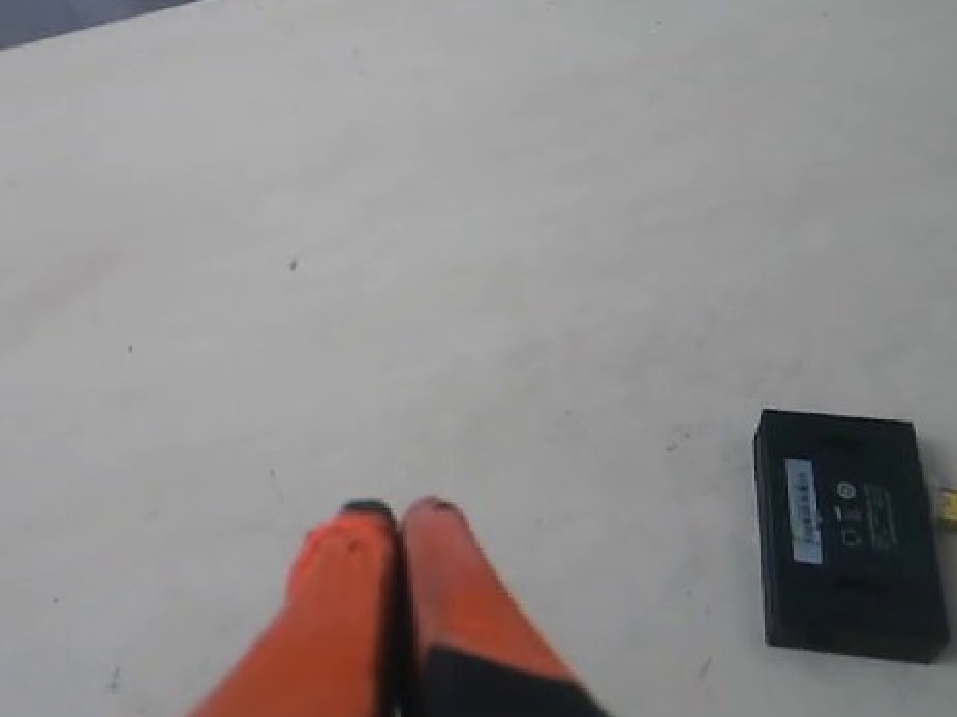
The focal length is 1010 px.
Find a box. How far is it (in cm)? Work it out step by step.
Location: (850, 530)
Opposite edges: (844, 415), (858, 655)
Apparent size = √((858 - 844)² + (655 - 415)²) = 240 px
True size ≈ 8.4 cm
Distance = focal length × true size / apparent size = 1010 × 8.4 / 240 = 35.4 cm
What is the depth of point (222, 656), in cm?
37.0
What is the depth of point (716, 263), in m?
0.463
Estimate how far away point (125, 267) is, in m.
0.498
